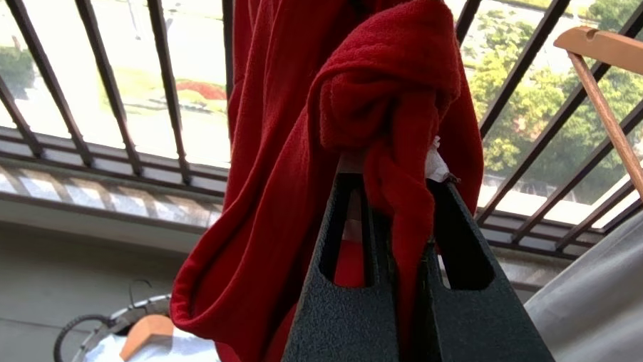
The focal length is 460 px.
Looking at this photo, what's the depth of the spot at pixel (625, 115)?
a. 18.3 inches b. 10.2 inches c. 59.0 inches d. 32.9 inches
d. 32.9 inches
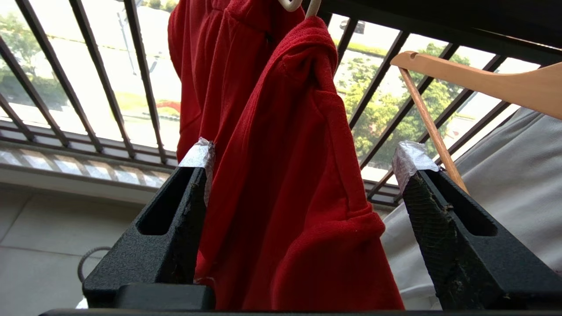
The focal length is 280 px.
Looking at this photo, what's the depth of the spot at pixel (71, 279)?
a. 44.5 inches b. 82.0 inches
a. 44.5 inches
